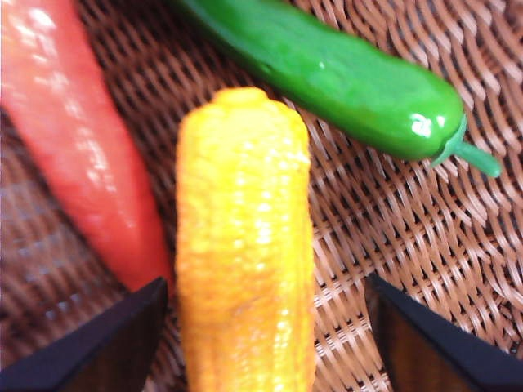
With x increasing to the right across the image, is the x-coordinate of the corn located at [244, 245] less than that of the green pepper located at [342, 73]?
=> Yes.
If the photo were a map with north at the top, would the corn located at [244, 245] be south of the red-orange carrot located at [73, 155]?
=> Yes.
Suppose the red-orange carrot located at [73, 155] is centered in the frame; which way should the camera turn to center the corn located at [244, 245] instead, right or left?
=> Right.
Reading the picture upward from its lower edge, which comes last, the green pepper located at [342, 73] or the red-orange carrot located at [73, 155]?
=> The green pepper.
Working up from the photo's lower edge, would the corn located at [244, 245] be met later than the green pepper located at [342, 73]?
=> No.
